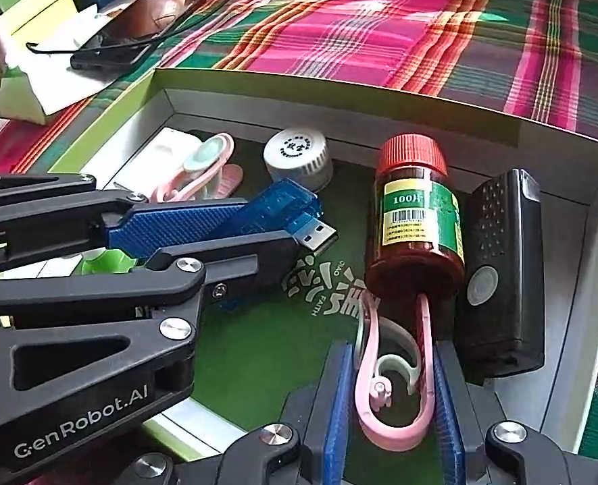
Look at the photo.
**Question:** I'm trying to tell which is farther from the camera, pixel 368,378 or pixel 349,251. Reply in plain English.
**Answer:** Of the two, pixel 368,378 and pixel 349,251, the farther is pixel 349,251.

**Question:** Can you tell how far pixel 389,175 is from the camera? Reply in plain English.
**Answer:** In this image, the depth of pixel 389,175 is roughly 13.5 centimetres.

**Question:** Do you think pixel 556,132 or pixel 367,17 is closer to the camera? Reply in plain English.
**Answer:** For pixel 556,132 versus pixel 367,17, closer to the camera is pixel 556,132.

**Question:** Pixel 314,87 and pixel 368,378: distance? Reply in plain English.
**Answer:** distance from pixel 314,87 to pixel 368,378 is roughly 12.5 centimetres

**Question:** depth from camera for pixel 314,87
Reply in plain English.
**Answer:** The estimated depth of pixel 314,87 from the camera is 17.5 centimetres.

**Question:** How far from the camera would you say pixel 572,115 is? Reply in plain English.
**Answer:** Relative to the camera, pixel 572,115 sits at a depth of 17.7 centimetres.

